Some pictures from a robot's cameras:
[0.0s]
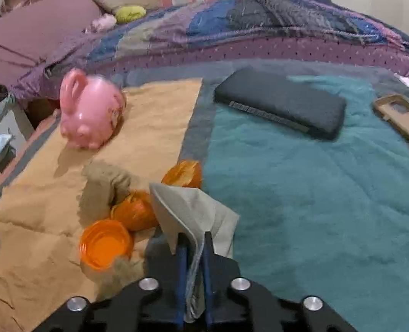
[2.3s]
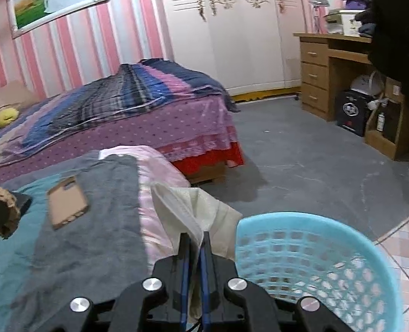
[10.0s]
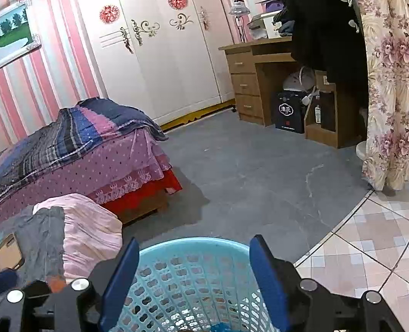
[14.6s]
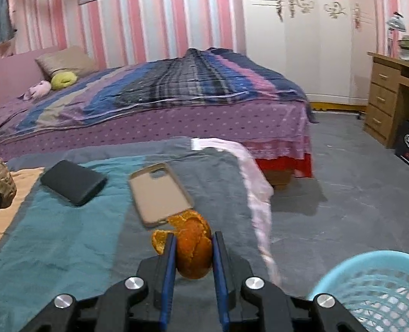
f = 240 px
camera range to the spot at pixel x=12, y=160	51.0 centimeters
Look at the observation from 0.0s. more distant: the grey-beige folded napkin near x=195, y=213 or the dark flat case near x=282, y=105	the dark flat case
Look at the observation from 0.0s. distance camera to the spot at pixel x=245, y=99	25.9 centimeters
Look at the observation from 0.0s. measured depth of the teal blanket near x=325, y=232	14.6 centimeters
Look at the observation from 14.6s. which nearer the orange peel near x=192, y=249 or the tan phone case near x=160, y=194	the orange peel
